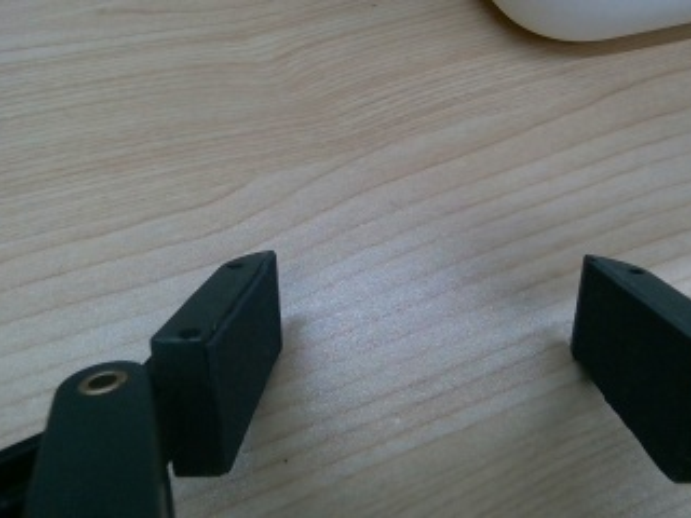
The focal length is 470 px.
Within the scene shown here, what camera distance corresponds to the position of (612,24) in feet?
0.445

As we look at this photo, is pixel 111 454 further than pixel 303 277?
No

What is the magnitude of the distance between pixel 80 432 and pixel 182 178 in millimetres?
91

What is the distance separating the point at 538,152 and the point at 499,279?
0.146 ft

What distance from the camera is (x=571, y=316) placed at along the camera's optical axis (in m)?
0.107

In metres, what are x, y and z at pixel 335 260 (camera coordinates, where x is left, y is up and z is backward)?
(0.002, 0.000, -0.119)

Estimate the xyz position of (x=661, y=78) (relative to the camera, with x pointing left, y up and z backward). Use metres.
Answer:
(-0.103, 0.059, -0.144)

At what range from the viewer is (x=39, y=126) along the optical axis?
14.7cm

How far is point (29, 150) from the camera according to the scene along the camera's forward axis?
0.142 metres

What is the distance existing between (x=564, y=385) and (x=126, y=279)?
0.349 feet

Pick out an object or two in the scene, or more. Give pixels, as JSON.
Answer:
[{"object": "bin", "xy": [616, 11]}]

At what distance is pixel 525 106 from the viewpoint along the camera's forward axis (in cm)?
14.1

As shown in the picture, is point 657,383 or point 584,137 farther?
point 584,137

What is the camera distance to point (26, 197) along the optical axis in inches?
5.26

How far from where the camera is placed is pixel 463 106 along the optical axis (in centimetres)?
14.2

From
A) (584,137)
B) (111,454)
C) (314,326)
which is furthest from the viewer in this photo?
(584,137)

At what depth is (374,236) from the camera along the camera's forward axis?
0.122 metres

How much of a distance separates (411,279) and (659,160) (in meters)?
0.082
